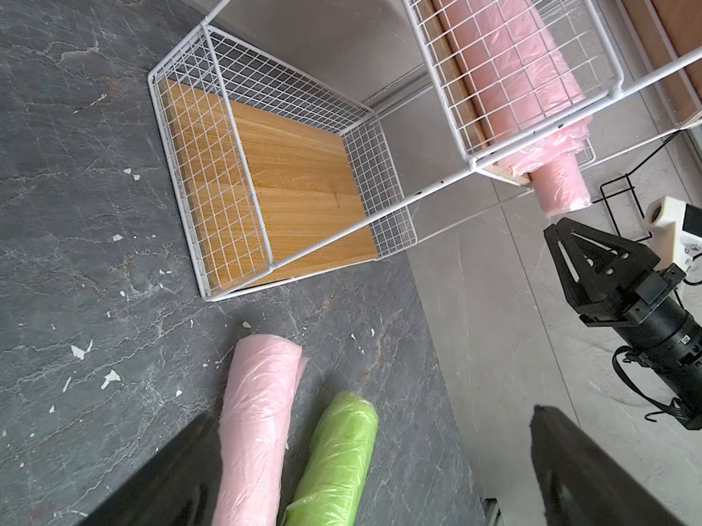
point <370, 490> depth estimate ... 0.415 m.
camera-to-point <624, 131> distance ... 0.531 m.
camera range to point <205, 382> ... 0.303 m.
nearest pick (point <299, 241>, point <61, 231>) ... Point <61, 231>.
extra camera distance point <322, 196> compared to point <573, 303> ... 0.128 m.
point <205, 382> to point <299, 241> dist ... 0.173 m.
